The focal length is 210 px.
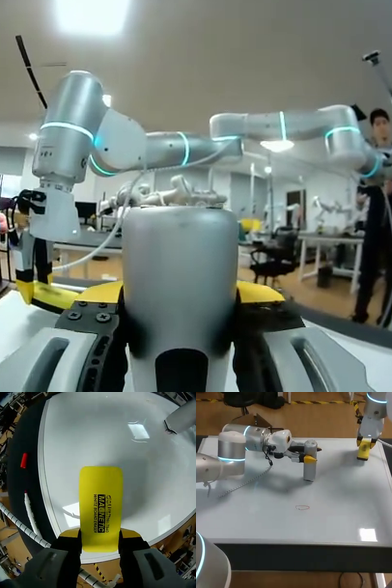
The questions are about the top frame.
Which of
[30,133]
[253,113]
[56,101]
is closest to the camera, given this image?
[56,101]

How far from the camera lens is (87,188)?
441.8 centimetres

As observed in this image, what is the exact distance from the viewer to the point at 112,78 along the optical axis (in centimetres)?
215.5

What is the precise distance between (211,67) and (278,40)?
867 millimetres

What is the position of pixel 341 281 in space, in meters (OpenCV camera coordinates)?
(2.385, 1.376, 2.493)

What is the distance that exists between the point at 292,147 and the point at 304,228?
2.613 metres

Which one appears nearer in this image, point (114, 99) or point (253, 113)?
point (114, 99)

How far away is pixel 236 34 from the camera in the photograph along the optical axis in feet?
4.853

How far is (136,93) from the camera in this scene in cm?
255.1

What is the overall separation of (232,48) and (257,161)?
11.880 feet

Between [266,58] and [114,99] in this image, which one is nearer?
[266,58]

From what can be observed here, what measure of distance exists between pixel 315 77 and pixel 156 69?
6.371 ft

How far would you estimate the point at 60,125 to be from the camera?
24.6 centimetres

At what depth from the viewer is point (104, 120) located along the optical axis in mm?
314

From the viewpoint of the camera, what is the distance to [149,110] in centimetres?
307.6

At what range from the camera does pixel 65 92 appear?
0.254 metres

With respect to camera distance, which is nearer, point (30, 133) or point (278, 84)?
point (278, 84)

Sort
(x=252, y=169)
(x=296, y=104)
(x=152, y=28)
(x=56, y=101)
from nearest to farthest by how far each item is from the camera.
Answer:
(x=56, y=101) → (x=152, y=28) → (x=296, y=104) → (x=252, y=169)

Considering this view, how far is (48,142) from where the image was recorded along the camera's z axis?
0.240m

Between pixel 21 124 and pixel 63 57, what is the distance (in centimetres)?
255.3

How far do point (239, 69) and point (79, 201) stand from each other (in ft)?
14.121

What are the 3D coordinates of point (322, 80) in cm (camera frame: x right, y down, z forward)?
(161.9, -143.2, 189.8)

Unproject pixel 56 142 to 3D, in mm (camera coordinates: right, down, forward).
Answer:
(-204, -79, 242)
